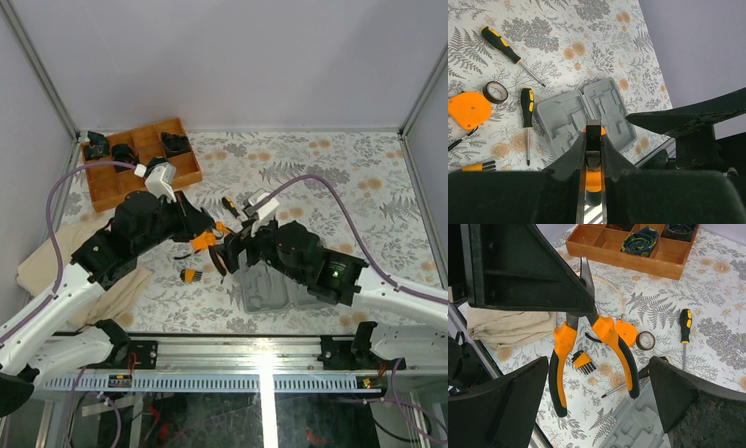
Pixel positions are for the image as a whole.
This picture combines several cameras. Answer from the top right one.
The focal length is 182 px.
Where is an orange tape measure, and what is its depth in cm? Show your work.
Pixel: (466, 109)
Edge pixels: (458, 95), (482, 123)
Apparent span = √((482 - 458)² + (123 - 95)²) = 37 px
Actual span ≈ 5.9 cm
Depth = focal length × actual span / apparent span = 182 × 5.9 / 37 = 29.0 cm
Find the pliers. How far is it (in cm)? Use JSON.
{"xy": [593, 181], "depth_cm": 15.4}
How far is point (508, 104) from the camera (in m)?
0.359
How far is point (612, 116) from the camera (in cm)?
51.3
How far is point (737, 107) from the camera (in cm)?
15.9
